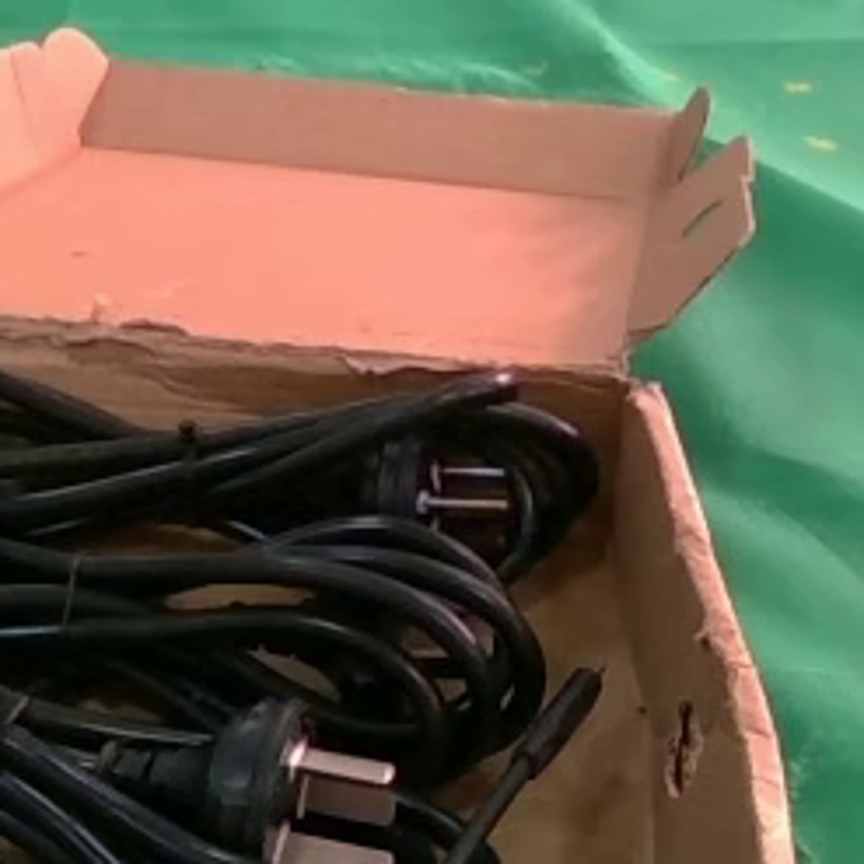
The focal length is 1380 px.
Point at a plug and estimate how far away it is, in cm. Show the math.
Location: (253, 781)
Opposite edges: (232, 844), (302, 703)
Size in the image = √((302 − 232)² + (844 − 703)²) = 157 px
Physical size ≈ 2.8 cm
Depth = focal length × physical size ÷ size in the image = 1380 × 2.8 ÷ 157 = 24.6 cm
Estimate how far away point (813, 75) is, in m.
0.603
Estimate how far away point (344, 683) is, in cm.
29.0
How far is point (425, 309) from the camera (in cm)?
42.0
